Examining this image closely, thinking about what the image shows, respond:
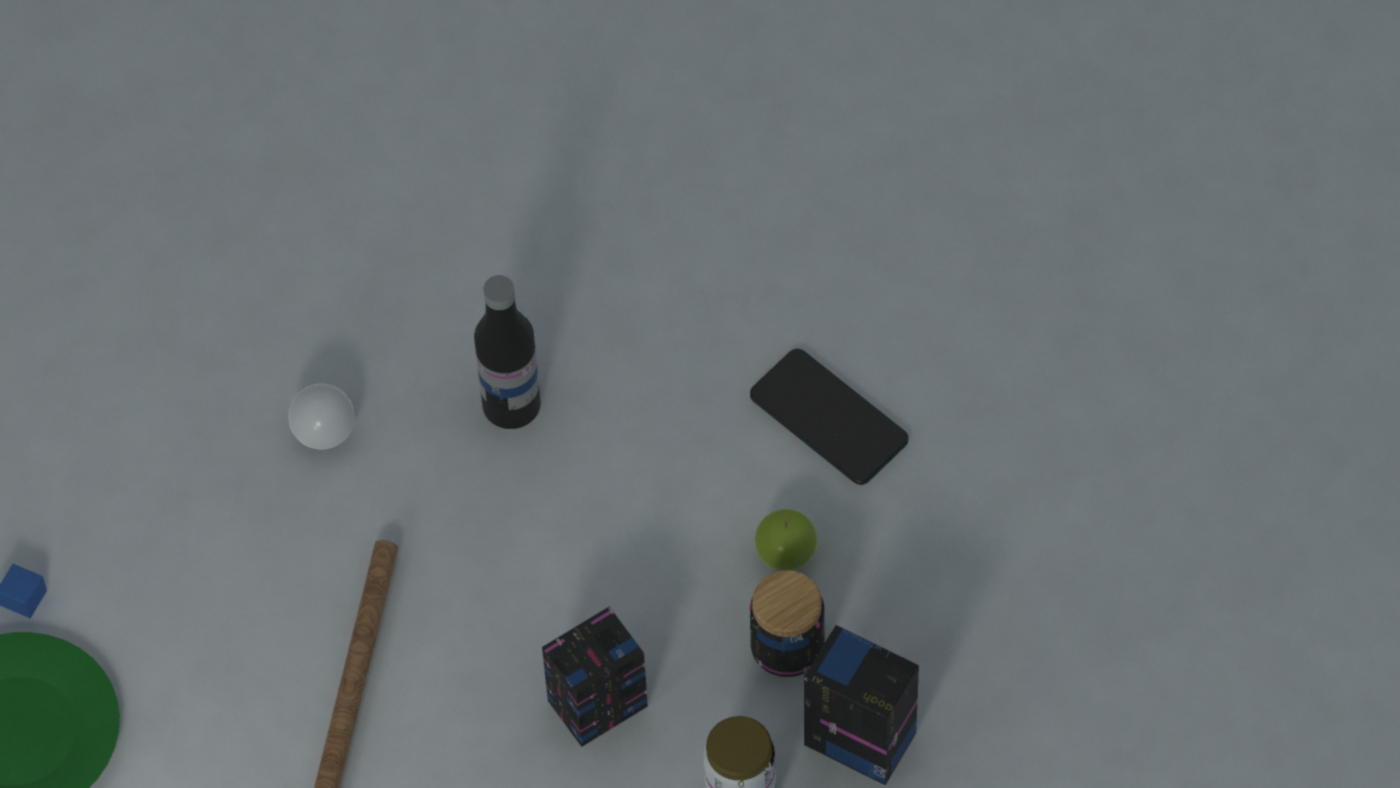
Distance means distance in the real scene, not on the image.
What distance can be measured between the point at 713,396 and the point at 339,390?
1.249ft

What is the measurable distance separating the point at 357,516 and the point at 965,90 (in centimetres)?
80.1

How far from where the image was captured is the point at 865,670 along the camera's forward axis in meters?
4.710

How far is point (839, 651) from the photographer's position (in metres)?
4.721

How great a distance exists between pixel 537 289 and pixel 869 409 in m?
0.372

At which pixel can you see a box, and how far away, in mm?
(595, 676), 4749 mm

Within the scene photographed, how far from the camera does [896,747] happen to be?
4.786 metres

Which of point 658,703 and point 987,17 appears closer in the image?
point 658,703

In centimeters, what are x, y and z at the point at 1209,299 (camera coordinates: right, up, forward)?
(52.4, 9.7, 508.0)

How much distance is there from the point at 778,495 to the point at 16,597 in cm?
76.7

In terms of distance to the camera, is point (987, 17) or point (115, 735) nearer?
point (115, 735)

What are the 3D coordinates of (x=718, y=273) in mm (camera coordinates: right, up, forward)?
(19, 125, 5107)

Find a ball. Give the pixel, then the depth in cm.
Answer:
[321, 416], 496.2 cm

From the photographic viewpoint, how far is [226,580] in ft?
16.221

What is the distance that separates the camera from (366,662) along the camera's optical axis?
487.3cm

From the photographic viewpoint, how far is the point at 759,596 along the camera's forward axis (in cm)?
480.9

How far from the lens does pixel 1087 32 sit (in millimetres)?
5243

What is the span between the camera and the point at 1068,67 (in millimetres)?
5222
